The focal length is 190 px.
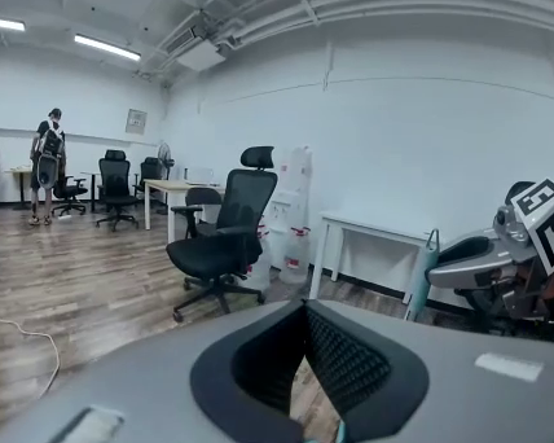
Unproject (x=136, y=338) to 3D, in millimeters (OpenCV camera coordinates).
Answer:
(-833, 687, 944)

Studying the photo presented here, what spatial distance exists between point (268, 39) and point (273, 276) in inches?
128.02

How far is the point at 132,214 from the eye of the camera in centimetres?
328.6

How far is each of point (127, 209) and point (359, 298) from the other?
432.0 centimetres

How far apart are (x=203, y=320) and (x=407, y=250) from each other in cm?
174.4

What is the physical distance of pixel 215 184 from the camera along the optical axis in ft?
9.482

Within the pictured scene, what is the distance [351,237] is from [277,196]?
0.860m

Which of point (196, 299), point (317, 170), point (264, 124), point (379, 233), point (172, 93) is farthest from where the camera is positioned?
point (172, 93)

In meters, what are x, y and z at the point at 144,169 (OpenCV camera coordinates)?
(-3.136, -1.184, 4.101)

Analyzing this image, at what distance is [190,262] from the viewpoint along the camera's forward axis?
1088 millimetres

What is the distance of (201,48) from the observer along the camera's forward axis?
2240mm

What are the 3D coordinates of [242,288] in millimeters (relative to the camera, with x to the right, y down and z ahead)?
(-267, 511, 1467)

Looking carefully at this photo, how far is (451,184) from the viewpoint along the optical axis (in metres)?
1.268

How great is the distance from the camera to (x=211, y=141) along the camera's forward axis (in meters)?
3.029

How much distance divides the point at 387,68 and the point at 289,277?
7.627 feet

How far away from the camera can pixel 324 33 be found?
1747 millimetres

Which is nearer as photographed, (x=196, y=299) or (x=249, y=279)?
(x=196, y=299)

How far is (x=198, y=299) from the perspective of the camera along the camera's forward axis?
129.2cm

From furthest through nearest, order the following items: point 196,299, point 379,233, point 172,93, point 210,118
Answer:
1. point 172,93
2. point 210,118
3. point 196,299
4. point 379,233

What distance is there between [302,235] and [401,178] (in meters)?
1.078

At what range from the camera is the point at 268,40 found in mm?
2230

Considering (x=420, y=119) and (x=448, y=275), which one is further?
(x=420, y=119)

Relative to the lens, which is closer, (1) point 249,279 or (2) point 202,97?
(1) point 249,279
